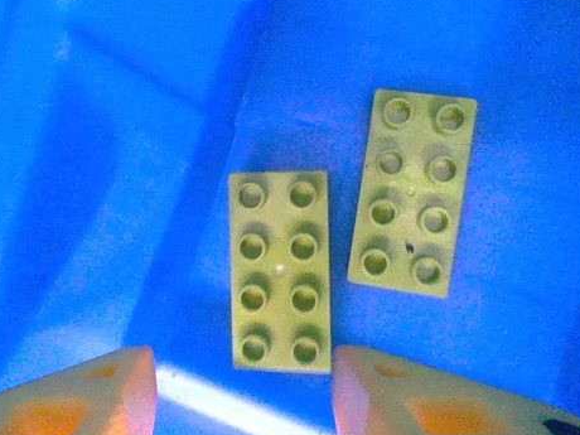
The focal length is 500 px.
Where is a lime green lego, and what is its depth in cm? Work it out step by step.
Location: (278, 208)
Edge pixels: (277, 172), (282, 370)
Size in the image = √((282 - 277)² + (370 - 172)²) = 198 px
True size ≈ 6.3 cm
Distance = focal length × true size / size in the image = 500 × 6.3 / 198 = 15.9 cm
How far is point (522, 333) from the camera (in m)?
0.16
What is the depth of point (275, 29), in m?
0.17
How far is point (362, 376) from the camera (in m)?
0.07
